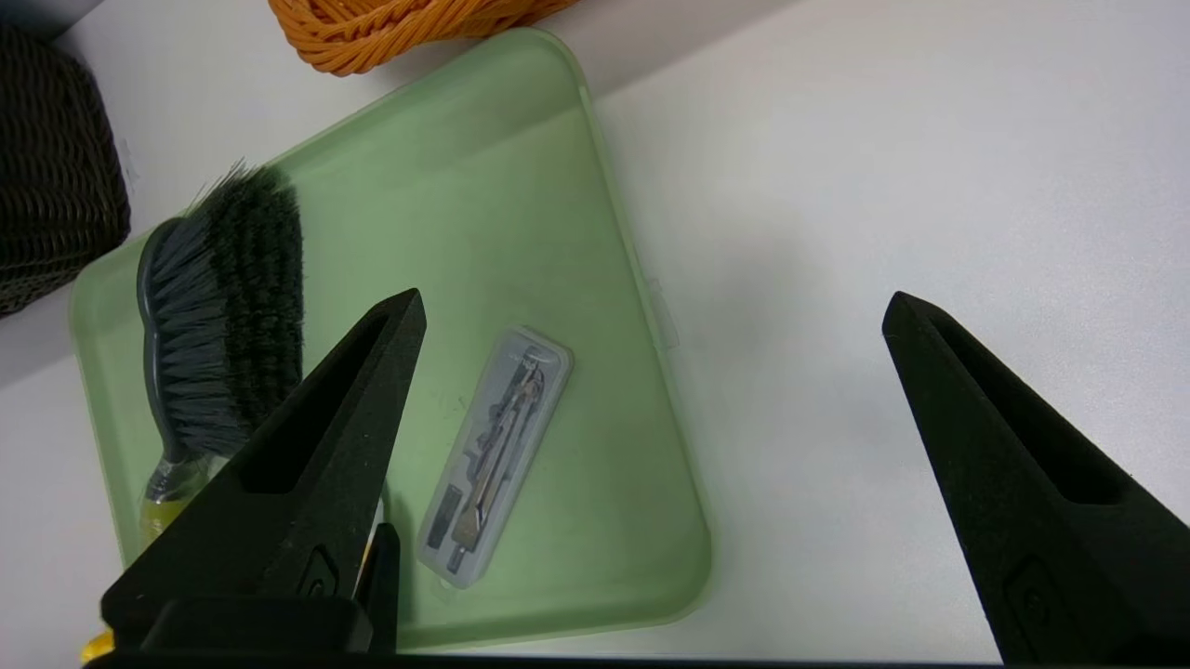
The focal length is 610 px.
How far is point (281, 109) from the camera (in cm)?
33.7
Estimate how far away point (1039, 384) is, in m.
0.211
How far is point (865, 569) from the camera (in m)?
0.233
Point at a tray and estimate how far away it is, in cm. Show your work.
Position in the image: (456, 193)
Edges: (404, 88), (565, 633)
Size in the image = √((565 - 404)² + (633 - 88)²) = 568 px
Physical size ≈ 27.3 cm
Depth = focal length × physical size / size in the image = 610 × 27.3 / 568 = 29.3 cm
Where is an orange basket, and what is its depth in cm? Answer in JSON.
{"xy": [345, 33], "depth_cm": 21.0}
